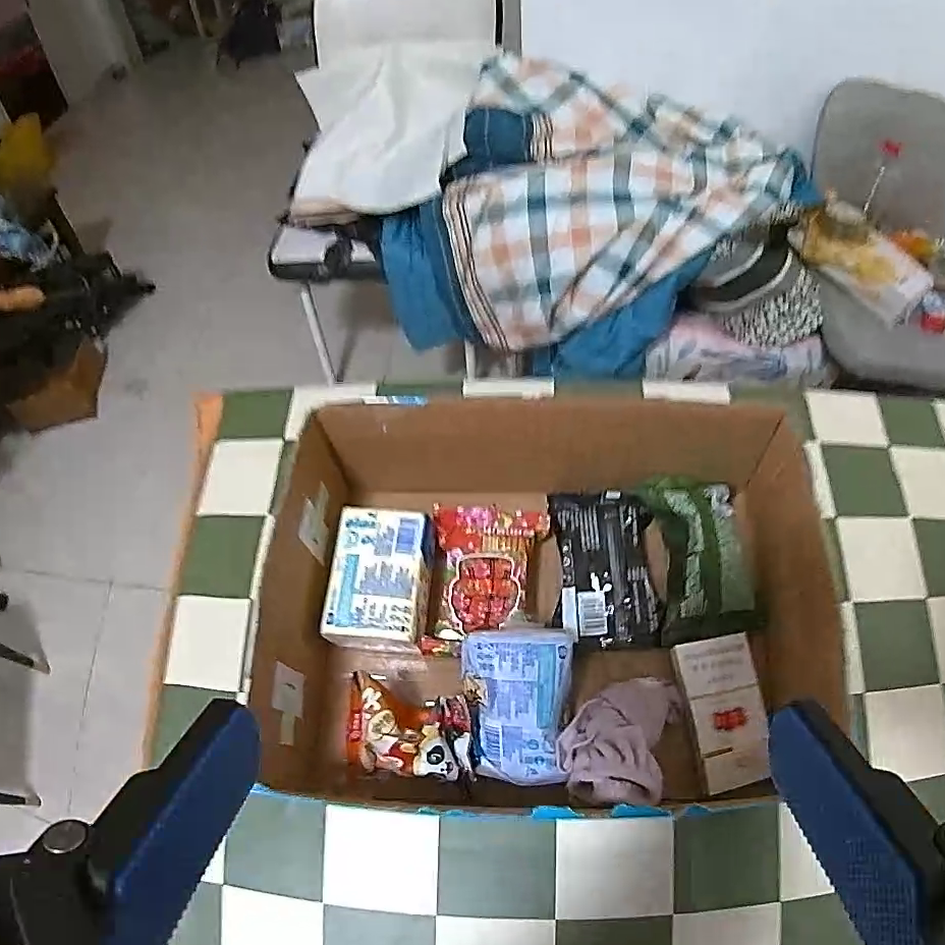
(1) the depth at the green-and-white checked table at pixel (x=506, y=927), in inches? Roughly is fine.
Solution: 14 in
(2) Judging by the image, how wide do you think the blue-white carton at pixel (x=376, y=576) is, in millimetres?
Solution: 65 mm
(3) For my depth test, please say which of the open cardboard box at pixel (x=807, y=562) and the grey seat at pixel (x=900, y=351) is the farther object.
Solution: the grey seat
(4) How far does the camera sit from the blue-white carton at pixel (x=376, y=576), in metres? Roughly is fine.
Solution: 0.40 m
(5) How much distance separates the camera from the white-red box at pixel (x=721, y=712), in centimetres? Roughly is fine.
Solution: 38 cm
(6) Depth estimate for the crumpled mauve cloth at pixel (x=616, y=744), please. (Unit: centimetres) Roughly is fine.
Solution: 32 cm
